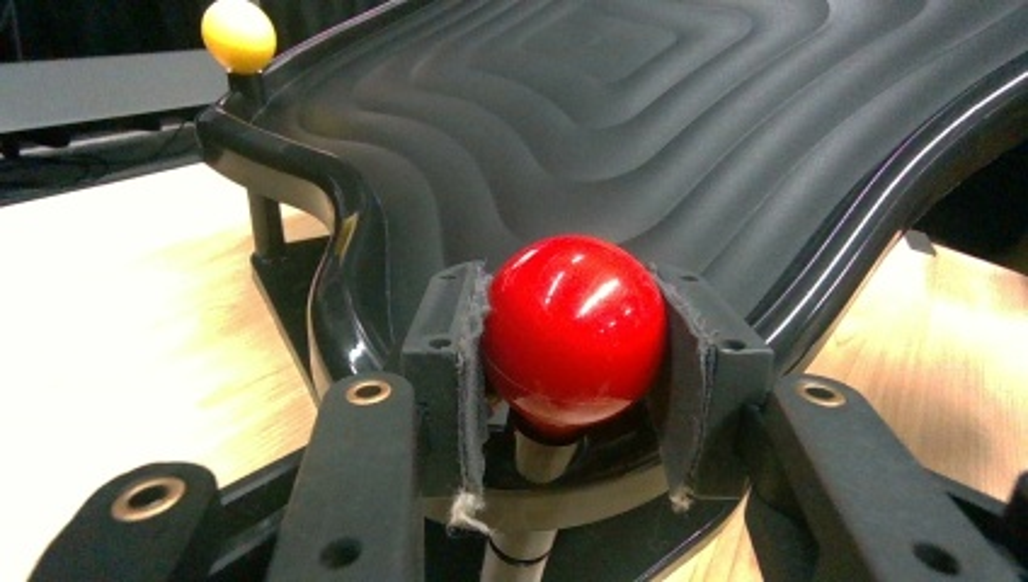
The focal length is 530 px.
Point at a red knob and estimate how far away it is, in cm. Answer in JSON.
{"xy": [573, 328], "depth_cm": 8.2}
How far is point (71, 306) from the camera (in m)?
0.279
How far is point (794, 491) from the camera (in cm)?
6.3
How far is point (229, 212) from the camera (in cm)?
37.6
